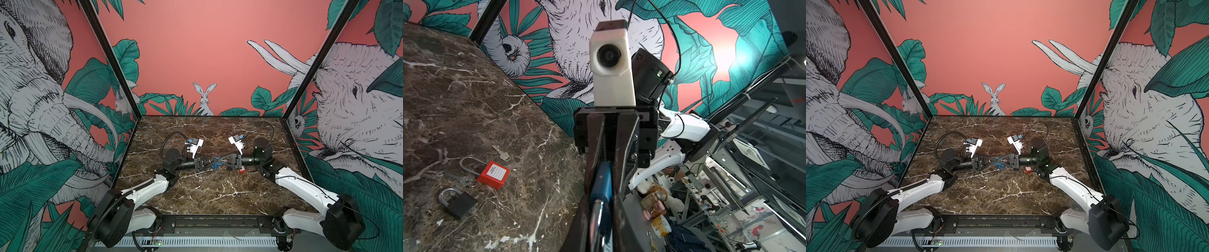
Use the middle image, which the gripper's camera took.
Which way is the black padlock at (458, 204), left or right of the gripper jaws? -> left
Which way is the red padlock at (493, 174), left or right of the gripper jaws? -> left
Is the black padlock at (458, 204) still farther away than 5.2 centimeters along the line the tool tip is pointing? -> yes
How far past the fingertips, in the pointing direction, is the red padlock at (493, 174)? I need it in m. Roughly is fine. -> 0.16
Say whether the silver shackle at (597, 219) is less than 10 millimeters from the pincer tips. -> no
